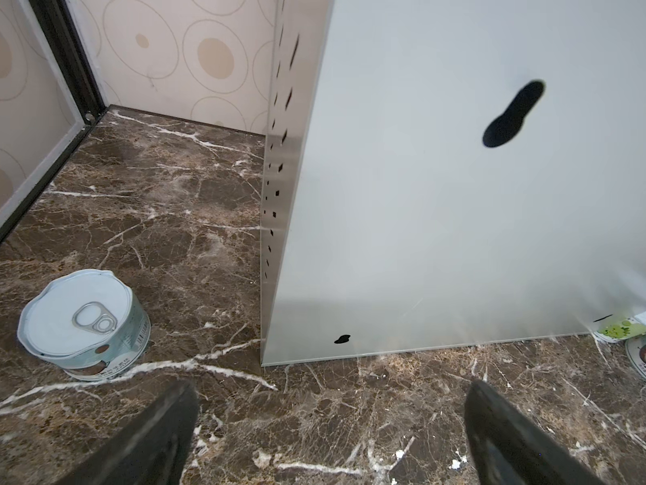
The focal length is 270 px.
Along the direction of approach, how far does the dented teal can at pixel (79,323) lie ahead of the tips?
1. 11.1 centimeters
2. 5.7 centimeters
1
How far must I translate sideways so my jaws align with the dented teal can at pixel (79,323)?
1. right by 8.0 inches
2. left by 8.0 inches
2
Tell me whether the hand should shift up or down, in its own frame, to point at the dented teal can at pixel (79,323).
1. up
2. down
2
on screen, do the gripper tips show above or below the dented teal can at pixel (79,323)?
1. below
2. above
1
